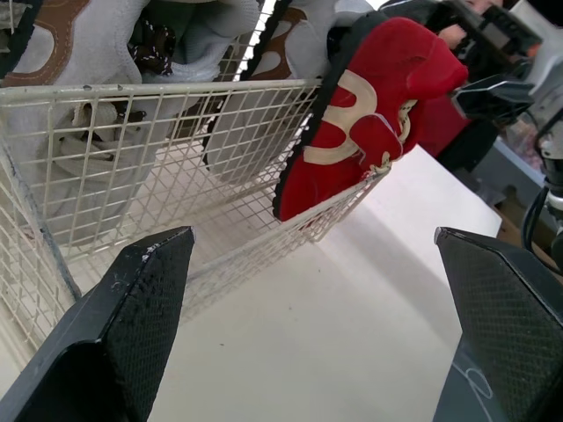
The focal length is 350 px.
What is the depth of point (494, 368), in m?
0.074
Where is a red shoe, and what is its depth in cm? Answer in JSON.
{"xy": [391, 65], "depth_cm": 20.5}
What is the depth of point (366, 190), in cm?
27.6
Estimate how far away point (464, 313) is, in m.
0.086
